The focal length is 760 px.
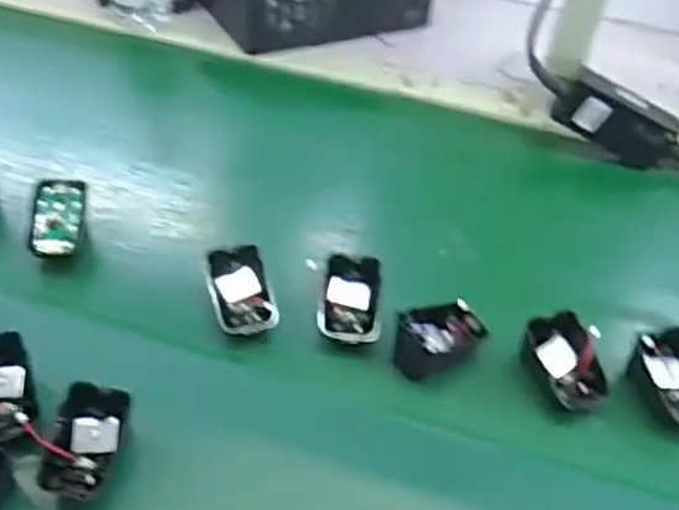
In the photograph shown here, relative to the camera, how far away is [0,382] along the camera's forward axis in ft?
1.593

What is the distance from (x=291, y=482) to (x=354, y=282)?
0.542 ft

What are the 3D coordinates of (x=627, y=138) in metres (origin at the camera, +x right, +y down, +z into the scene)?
(0.273, -0.110, 0.744)

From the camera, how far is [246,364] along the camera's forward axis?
563 millimetres

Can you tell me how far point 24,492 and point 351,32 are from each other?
0.631 metres

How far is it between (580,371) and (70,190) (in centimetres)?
42.4

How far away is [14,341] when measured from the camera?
487 mm

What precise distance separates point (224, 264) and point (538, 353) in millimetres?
240

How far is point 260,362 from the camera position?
0.565 meters

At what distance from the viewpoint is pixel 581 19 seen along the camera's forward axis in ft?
2.361

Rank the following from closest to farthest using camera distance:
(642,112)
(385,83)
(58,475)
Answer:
(58,475) < (642,112) < (385,83)

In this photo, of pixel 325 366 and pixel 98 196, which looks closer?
pixel 325 366

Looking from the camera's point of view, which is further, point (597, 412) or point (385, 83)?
point (385, 83)

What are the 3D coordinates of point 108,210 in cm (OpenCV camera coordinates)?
(-20.0, -3.8, 64.9)

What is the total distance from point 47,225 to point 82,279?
0.052 m

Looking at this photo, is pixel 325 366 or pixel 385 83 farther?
pixel 385 83

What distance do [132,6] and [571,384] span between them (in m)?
0.654

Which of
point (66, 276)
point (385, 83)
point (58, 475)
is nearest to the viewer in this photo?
point (58, 475)

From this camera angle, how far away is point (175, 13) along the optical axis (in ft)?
3.003

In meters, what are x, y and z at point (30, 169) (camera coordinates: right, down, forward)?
(-0.279, -0.077, 0.673)

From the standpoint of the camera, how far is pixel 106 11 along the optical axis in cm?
90.7

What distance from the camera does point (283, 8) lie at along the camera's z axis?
2.718ft

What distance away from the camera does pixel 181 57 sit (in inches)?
37.78
